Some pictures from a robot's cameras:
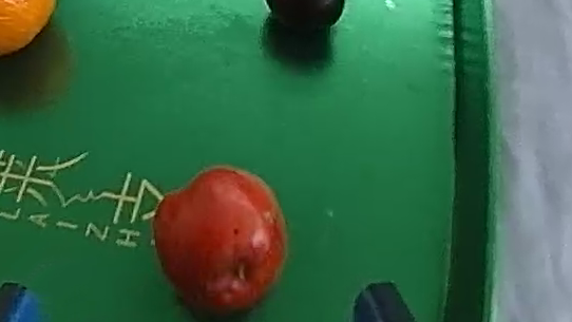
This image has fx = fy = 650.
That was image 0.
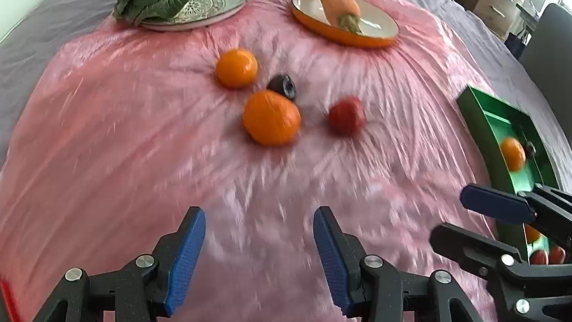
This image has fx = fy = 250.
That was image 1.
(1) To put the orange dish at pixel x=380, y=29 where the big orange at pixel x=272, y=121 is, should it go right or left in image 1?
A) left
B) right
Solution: A
